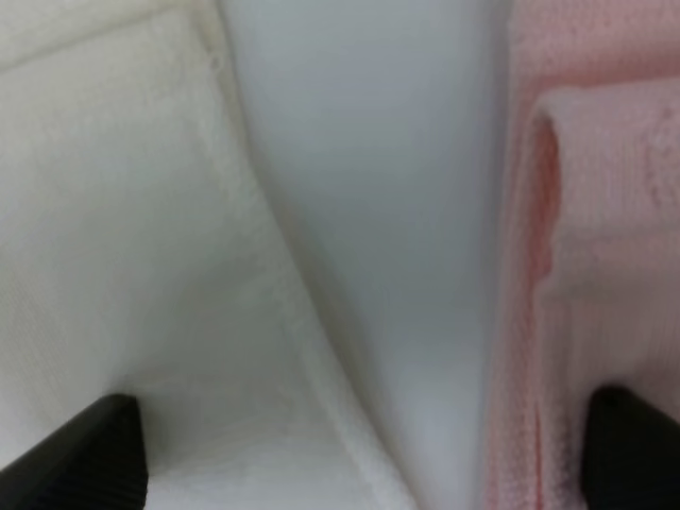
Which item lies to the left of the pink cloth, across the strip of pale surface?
A cream-white cloth lies to the left of the pink cloth.

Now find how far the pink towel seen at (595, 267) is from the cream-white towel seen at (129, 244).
7.8 cm

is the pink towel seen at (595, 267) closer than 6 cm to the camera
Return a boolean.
false

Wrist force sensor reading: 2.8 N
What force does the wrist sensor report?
2.8 N

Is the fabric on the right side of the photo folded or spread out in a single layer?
The fabric on the right side is folded.

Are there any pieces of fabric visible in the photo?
Yes, there are.

